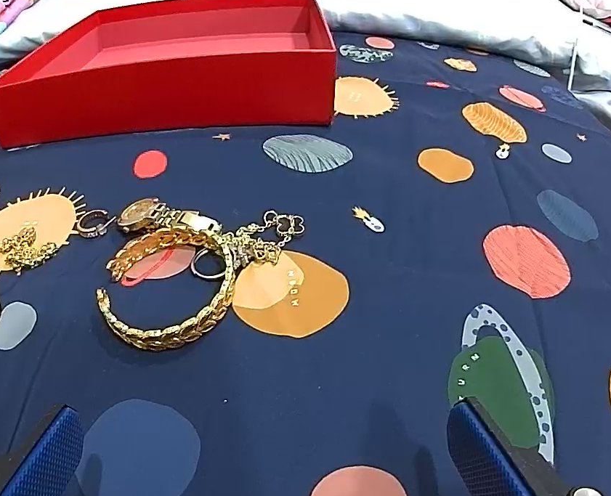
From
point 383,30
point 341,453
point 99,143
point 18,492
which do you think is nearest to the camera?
point 18,492

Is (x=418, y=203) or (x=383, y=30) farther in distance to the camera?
(x=383, y=30)

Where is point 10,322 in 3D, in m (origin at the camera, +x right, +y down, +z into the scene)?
(-0.124, 0.030, 0.159)

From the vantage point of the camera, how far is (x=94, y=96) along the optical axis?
249mm

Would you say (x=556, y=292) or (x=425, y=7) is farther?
(x=425, y=7)

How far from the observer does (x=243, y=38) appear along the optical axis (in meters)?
0.433

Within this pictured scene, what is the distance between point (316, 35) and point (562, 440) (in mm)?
354

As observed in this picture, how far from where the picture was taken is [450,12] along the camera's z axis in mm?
476

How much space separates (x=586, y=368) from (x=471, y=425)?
90mm

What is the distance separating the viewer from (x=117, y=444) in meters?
0.126

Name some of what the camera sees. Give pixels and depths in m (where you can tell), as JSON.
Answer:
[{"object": "gold watch", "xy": [156, 217], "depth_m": 0.198}, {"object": "gold link bracelet", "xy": [170, 294]}, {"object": "thin charm chain", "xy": [272, 237]}]

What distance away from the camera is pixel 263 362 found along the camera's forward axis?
15.3 cm

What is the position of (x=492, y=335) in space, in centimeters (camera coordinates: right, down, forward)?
(7.4, 3.3, 16.4)

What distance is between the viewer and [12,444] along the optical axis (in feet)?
0.393

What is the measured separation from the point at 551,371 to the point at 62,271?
8.31 inches

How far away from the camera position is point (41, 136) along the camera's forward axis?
264mm

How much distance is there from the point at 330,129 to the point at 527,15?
525 millimetres

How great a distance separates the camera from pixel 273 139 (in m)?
0.257
